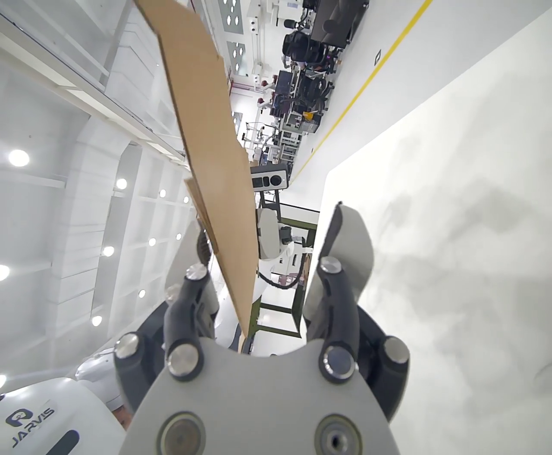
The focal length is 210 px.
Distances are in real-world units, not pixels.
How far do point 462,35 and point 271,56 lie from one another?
5.494m

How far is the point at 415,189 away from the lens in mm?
289

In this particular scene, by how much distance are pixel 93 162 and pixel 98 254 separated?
1.998 m

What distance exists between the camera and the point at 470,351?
0.169m

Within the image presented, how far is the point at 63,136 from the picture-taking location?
3.522 m

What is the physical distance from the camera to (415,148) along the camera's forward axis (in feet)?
0.986

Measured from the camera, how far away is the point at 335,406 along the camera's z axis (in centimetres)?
4.8

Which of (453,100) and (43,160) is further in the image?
(43,160)

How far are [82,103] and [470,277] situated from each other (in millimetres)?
5037

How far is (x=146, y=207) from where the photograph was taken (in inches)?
217.48

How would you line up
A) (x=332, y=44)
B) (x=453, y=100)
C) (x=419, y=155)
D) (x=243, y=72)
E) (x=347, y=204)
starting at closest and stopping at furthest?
(x=453, y=100), (x=419, y=155), (x=347, y=204), (x=332, y=44), (x=243, y=72)

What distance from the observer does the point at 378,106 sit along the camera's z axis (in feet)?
5.846

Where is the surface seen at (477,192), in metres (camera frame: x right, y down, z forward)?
(0.215, -0.023, 0.195)

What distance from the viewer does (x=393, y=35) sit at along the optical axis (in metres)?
1.721

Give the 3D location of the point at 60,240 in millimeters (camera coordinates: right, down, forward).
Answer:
(-4001, 503, 3692)

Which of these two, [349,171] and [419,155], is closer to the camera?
[419,155]

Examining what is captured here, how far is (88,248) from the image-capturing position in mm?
4182

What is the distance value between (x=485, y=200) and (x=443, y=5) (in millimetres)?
1784

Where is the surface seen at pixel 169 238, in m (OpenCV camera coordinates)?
(-3.222, 0.755, 6.555)

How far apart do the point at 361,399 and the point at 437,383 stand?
25.0cm

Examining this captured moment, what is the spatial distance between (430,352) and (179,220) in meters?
7.504

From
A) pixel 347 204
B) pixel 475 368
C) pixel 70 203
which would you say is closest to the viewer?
pixel 475 368
